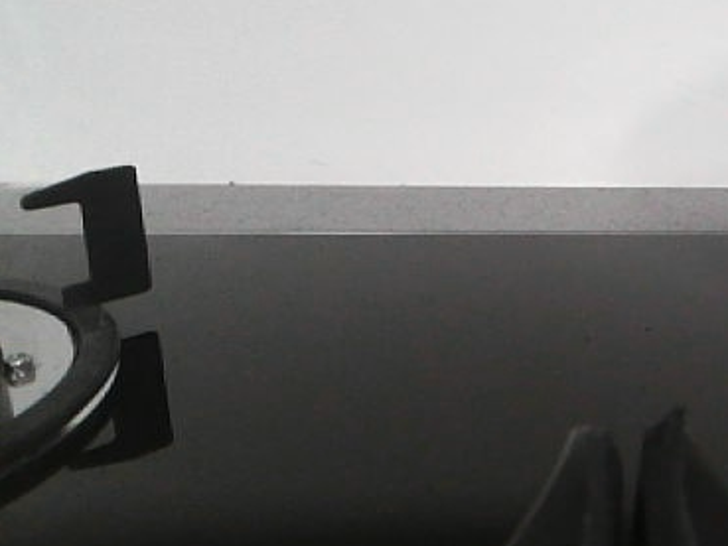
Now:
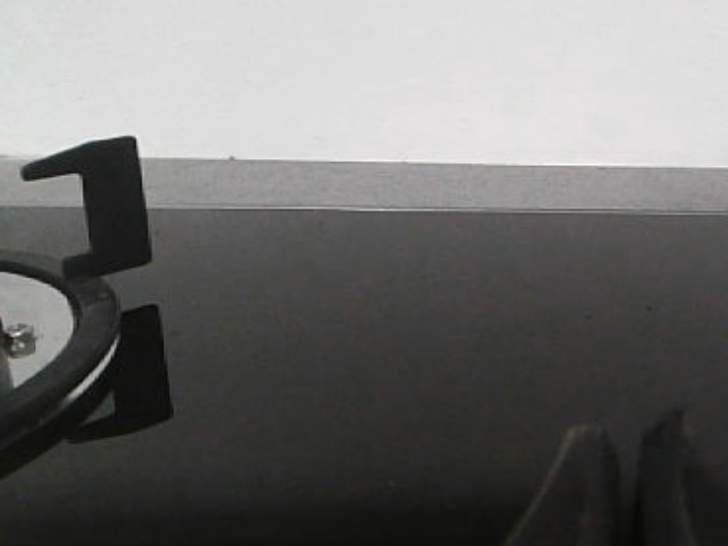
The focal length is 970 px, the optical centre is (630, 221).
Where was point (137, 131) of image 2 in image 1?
[135, 159]
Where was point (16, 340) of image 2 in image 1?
[16, 369]
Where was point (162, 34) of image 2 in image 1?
[162, 61]
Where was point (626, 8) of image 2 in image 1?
[622, 31]
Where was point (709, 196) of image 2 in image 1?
[707, 216]
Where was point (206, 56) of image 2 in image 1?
[205, 82]
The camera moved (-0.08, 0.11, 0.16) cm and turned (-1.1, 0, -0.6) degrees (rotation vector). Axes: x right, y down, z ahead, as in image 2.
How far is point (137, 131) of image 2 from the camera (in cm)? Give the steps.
Same point in image 1: (135, 159)
Lens distortion: small
Corrected for the turn = (135, 159) rotated by (1.1, 0, 0.6) degrees = (135, 135)
Shift in y = 135 - 131 = 4 px, too small to triangulate
Depth ≈ 54.0 cm
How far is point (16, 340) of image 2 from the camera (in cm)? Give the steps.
Same point in image 1: (16, 369)
Lens distortion: too large to triangulate
Depth ≈ 32.8 cm
